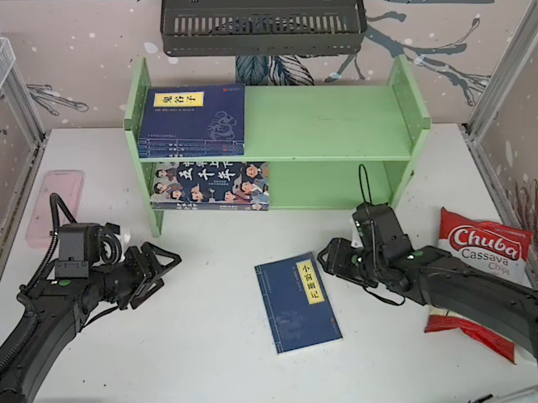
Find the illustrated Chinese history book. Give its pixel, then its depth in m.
(176, 185), 0.923 m
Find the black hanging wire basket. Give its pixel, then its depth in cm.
(210, 22), 107.7 cm
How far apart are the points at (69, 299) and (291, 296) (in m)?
0.47
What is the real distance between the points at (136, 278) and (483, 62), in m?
0.95
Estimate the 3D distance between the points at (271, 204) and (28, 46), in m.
0.68
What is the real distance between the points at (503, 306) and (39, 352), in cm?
52.3
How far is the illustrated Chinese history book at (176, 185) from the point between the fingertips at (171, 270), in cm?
17.1
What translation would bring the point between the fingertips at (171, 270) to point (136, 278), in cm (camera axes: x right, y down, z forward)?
-4.6, -0.8, -9.4
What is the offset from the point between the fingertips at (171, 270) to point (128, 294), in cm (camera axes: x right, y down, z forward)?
-5.9, 1.9, -8.9
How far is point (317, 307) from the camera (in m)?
0.91
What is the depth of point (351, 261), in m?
0.80
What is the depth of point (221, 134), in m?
0.81
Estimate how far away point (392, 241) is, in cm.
70.8
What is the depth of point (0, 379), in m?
0.46
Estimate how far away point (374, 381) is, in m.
0.84
